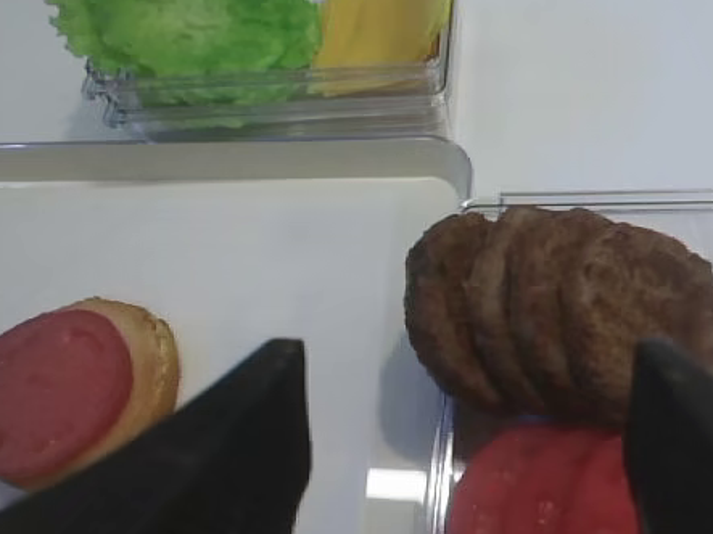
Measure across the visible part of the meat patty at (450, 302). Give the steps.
True span ≈ 7.4 cm
Opposite edges: (444, 219), (457, 397)
Apparent span = √((457 − 444)² + (397 − 219)²) = 178 px
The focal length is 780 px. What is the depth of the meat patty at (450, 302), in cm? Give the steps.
Distance from the camera = focal length × true span ÷ apparent span = 780 × 7.4 ÷ 178 = 32.4 cm
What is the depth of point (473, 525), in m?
0.31
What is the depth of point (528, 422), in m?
0.33
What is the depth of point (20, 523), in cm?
6.7
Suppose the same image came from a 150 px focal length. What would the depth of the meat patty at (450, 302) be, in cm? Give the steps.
Distance from the camera = focal length × true span ÷ apparent span = 150 × 7.4 ÷ 178 = 6.2 cm
